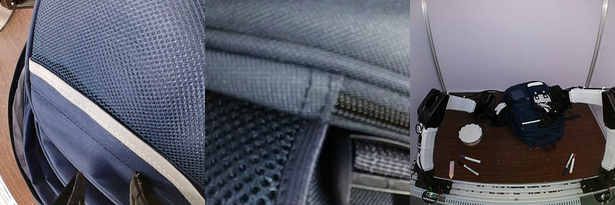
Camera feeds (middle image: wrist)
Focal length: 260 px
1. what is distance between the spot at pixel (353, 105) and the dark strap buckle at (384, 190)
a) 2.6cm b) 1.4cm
a
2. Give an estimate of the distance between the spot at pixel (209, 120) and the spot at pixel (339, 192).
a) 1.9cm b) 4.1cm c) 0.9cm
b
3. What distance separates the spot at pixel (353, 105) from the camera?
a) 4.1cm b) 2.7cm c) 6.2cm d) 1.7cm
c
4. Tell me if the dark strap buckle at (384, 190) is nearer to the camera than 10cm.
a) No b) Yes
b
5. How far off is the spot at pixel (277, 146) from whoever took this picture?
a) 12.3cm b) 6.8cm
b
